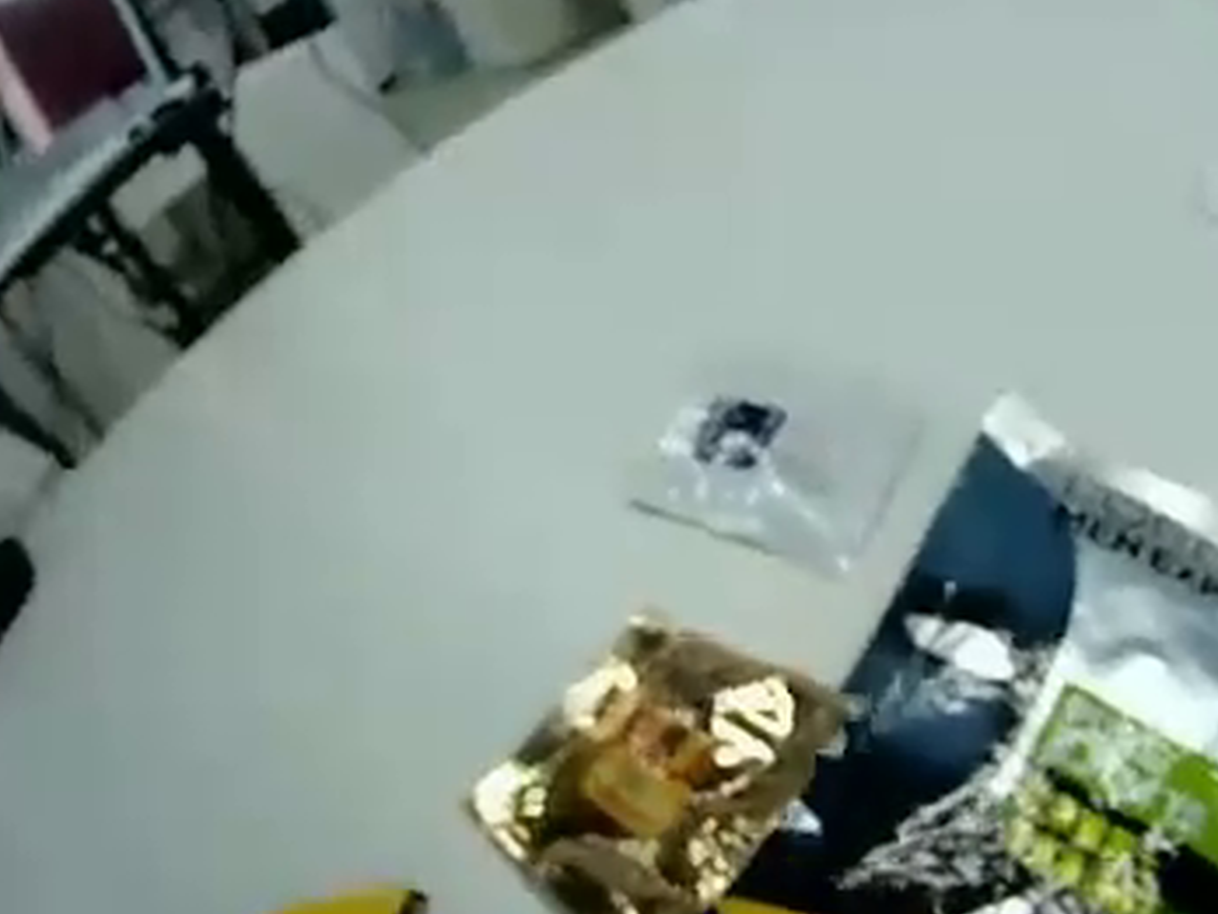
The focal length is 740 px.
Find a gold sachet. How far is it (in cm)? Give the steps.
Position in the image: (652, 786)
Edges: (549, 891), (765, 666)
Apparent size = sqrt((765 - 549)^2 + (891 - 666)^2) = 312 px
True size: about 6.4 cm
Depth = focal length * true size / apparent size = 740 * 6.4 / 312 = 15.2 cm
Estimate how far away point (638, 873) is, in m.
0.13
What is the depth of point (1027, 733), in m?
0.12
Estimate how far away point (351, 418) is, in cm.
27.4
